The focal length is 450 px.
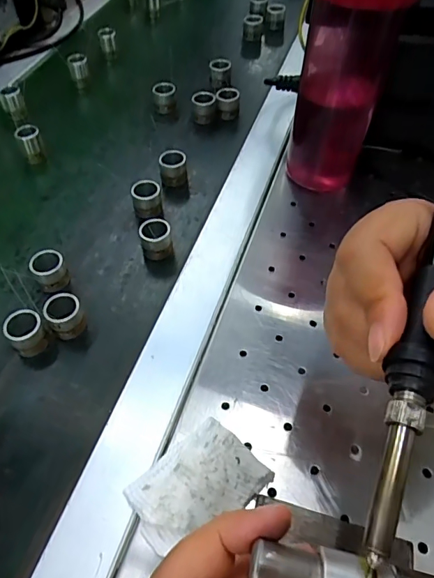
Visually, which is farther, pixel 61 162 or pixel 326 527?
pixel 61 162

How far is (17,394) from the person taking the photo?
0.286 m

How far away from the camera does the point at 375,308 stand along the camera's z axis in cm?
17.5

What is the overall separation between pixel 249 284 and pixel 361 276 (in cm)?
15.7

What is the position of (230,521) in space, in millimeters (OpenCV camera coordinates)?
(5, 82, 157)

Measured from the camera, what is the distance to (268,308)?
322 millimetres

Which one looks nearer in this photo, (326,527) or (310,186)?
(326,527)

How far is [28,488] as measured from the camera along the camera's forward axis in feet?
0.828

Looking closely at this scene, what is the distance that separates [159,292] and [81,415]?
0.355 feet

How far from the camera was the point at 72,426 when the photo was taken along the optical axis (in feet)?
0.902

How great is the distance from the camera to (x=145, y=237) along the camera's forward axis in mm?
340

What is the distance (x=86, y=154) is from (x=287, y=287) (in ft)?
0.846

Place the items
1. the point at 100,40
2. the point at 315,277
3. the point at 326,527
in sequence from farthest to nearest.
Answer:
the point at 100,40 > the point at 315,277 > the point at 326,527

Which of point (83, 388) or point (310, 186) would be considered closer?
point (83, 388)

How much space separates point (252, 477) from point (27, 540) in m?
0.128

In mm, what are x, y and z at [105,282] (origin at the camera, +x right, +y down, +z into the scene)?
(-87, -5, 341)

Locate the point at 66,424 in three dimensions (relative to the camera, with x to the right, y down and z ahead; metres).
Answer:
(-0.095, 0.086, 0.275)

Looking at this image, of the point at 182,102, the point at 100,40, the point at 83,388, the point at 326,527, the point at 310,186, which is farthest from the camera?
the point at 100,40

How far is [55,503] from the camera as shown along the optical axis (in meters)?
0.249

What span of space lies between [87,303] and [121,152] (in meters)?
0.196

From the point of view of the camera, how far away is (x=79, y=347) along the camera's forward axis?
12.22 inches

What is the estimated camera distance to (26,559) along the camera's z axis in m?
0.231
